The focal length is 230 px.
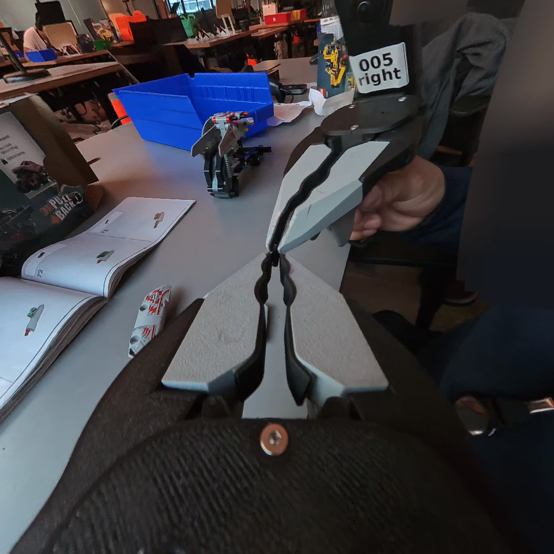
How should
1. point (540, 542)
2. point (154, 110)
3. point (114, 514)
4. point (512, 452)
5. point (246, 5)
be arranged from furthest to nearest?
point (246, 5)
point (154, 110)
point (512, 452)
point (540, 542)
point (114, 514)

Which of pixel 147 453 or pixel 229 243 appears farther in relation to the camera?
pixel 229 243

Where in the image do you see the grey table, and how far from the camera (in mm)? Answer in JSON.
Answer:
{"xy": [209, 228], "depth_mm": 313}

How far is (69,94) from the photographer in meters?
1.53

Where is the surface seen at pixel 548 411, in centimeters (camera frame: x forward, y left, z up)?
(15.1, -17.6, -8.7)

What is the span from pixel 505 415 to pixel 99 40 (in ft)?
18.93

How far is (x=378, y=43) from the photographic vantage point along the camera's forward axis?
0.16 metres

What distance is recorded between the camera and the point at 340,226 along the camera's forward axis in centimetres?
17.1

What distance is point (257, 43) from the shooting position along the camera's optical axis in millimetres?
3666

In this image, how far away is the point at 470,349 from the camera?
0.21 meters

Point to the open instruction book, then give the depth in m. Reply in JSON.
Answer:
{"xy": [99, 254], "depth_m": 0.271}

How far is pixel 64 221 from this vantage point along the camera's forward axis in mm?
324

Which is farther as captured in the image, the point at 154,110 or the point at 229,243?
the point at 154,110

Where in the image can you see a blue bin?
(194, 105)

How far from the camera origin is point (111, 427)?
5.5cm

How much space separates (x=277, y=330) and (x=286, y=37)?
20.465 feet

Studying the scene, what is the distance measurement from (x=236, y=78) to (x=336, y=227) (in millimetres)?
580

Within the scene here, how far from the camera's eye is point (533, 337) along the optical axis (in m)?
0.18

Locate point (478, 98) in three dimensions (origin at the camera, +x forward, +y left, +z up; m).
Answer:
(0.749, -0.650, 0.575)

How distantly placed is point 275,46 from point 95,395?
235.82 inches
